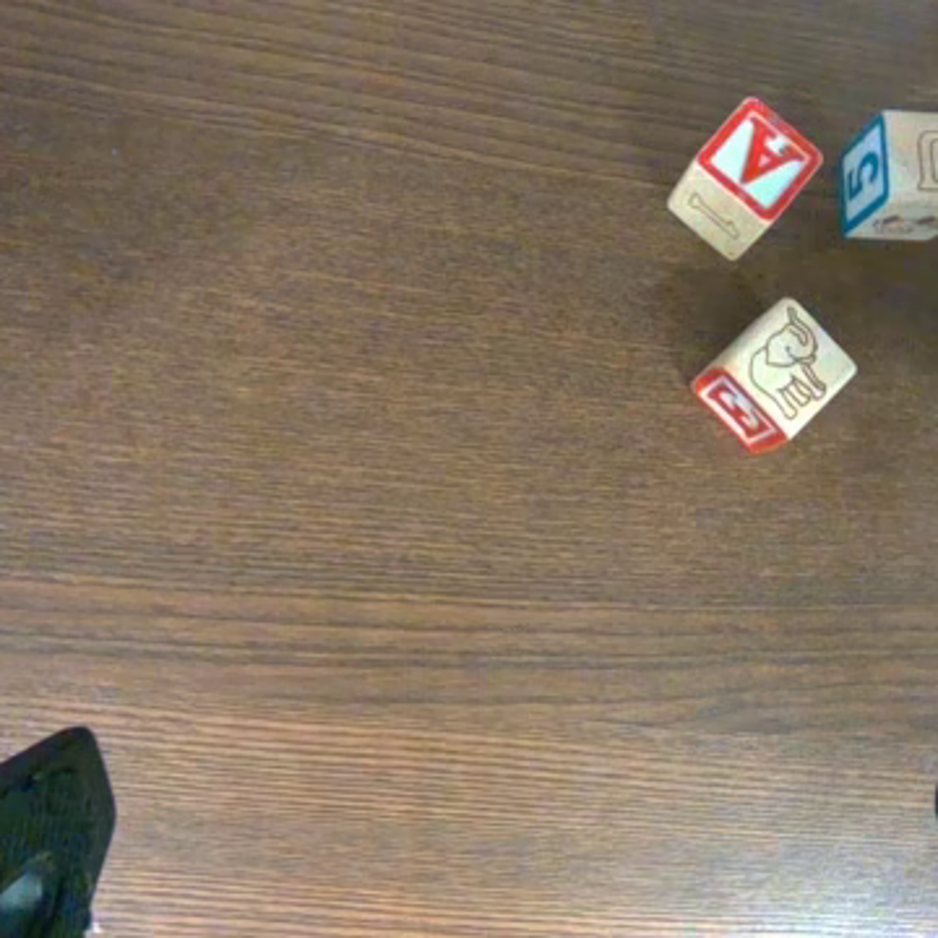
The forward offset of the block at (780, 368) from the gripper's fingertips along the approach axis is sixteen centimetres.
To grasp the block at (780, 368), the jaws have to slide right.
